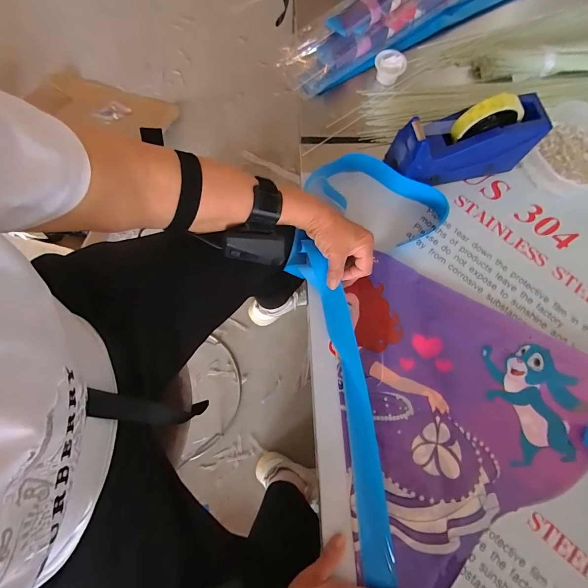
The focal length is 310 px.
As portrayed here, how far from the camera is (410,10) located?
1.800 feet

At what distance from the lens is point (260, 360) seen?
34.03 inches

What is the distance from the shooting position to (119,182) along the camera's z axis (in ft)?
0.854

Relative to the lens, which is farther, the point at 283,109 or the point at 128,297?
the point at 283,109

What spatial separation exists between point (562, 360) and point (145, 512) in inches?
22.47

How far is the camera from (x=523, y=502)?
403 mm

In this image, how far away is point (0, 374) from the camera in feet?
0.559

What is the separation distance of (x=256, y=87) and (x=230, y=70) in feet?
0.405

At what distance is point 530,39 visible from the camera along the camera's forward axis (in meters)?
0.595

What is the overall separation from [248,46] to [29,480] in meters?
1.351

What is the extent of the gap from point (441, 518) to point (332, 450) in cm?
15.4

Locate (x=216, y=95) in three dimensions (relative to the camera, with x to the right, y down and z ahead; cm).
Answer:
(-27.3, -69.6, 110.5)

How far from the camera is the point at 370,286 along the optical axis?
1.508 feet

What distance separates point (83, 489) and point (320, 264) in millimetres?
358

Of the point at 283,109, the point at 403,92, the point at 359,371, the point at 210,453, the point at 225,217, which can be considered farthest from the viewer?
the point at 283,109

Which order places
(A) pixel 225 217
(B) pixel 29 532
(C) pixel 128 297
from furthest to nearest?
(C) pixel 128 297 → (A) pixel 225 217 → (B) pixel 29 532

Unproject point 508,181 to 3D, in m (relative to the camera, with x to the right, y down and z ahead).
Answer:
(0.356, -0.187, 0.520)

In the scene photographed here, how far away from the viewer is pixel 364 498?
15.79 inches

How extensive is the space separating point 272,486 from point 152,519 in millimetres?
390

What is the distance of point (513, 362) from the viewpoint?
1.455 ft

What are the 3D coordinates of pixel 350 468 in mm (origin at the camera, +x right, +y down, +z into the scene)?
(73, 227, 407)

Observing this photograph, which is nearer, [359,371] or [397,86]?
[359,371]

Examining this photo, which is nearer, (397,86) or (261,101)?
(397,86)
